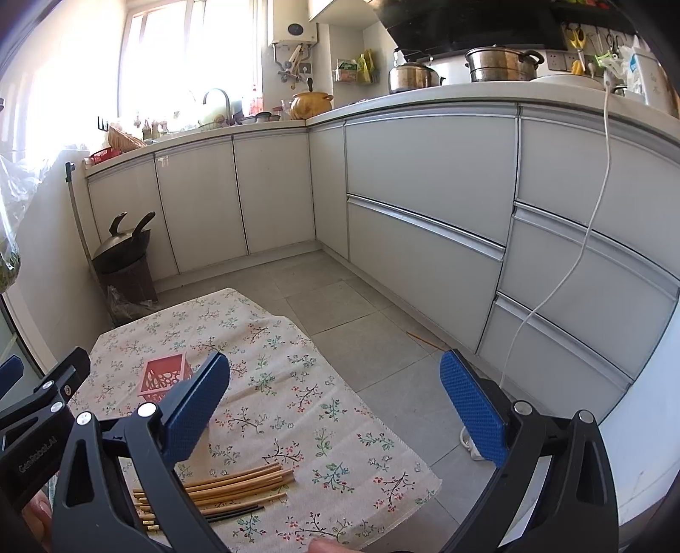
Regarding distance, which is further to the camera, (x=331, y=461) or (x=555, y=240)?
(x=555, y=240)

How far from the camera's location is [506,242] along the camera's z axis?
0.49 m

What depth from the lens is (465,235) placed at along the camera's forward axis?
0.59 m

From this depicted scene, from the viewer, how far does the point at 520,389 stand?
507 millimetres

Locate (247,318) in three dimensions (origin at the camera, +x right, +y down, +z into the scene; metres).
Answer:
(-0.194, 0.082, 0.556)

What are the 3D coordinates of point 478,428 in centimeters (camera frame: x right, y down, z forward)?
(5.1, 5.2, 7.2)

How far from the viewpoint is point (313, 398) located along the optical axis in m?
0.38

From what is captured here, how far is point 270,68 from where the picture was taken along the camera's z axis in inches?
52.87

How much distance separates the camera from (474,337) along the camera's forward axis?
25.23 inches

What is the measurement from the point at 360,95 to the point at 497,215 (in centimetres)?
146.7

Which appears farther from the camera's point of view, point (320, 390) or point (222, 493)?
point (320, 390)

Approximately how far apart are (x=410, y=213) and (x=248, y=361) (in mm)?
610

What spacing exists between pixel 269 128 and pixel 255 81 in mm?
734

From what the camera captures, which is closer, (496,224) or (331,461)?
(331,461)

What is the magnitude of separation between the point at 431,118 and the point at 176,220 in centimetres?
117.7

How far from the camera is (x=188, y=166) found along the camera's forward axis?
3.344ft

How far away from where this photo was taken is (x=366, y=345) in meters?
0.85

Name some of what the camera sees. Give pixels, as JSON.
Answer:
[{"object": "white cable", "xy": [569, 273]}]
